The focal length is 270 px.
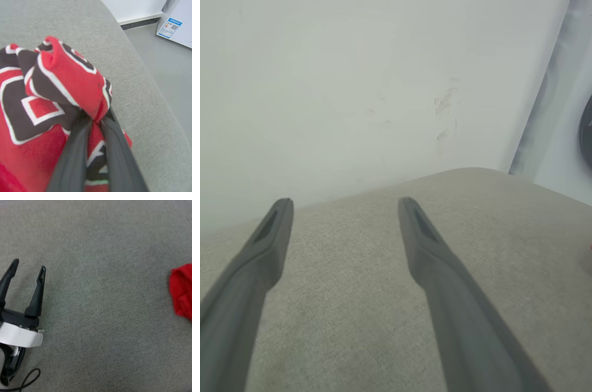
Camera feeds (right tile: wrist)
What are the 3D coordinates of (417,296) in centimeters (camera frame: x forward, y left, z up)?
(24.2, -1.7, -8.7)

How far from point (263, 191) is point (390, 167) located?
1.024 feet

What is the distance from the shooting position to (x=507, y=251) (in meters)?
0.33

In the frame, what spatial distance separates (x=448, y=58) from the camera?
65.8cm

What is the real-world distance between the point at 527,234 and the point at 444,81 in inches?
18.11

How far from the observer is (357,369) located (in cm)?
17.6

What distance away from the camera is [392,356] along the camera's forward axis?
0.622ft

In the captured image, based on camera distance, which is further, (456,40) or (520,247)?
(456,40)

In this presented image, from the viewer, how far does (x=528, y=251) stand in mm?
334

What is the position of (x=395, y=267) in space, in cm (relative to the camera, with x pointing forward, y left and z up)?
(27.2, 0.1, -7.0)

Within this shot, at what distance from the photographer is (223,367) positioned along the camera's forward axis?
1.97 inches

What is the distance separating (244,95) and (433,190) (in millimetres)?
340

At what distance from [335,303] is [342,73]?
41.8 centimetres

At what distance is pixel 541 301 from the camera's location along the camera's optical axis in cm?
26.3

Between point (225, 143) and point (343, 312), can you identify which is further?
point (225, 143)

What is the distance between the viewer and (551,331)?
0.23m

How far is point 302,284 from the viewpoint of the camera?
9.15 inches

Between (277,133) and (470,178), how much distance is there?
36.7cm

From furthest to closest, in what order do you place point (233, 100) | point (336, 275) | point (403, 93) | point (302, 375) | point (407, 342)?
1. point (403, 93)
2. point (233, 100)
3. point (336, 275)
4. point (407, 342)
5. point (302, 375)

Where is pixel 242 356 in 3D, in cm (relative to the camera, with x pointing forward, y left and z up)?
(5.8, 3.6, -3.8)

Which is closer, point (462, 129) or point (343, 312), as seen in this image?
point (343, 312)

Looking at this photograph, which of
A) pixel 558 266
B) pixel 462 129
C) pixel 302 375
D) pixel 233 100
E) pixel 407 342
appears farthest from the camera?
pixel 462 129

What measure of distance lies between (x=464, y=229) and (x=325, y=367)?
0.24 metres
